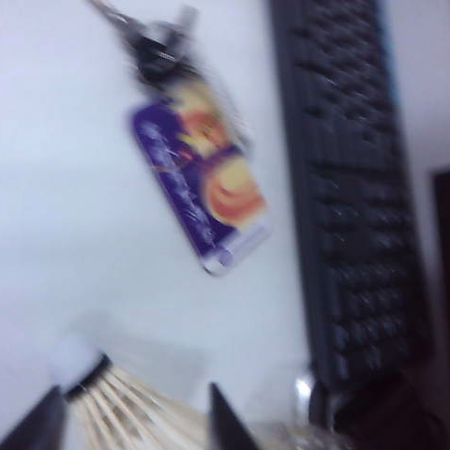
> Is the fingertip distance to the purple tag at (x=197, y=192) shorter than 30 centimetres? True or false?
True.
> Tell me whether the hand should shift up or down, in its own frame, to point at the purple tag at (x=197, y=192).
Down.
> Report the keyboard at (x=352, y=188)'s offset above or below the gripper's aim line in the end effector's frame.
Down by 6.1 centimetres.
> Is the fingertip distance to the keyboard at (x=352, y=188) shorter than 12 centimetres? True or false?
False.
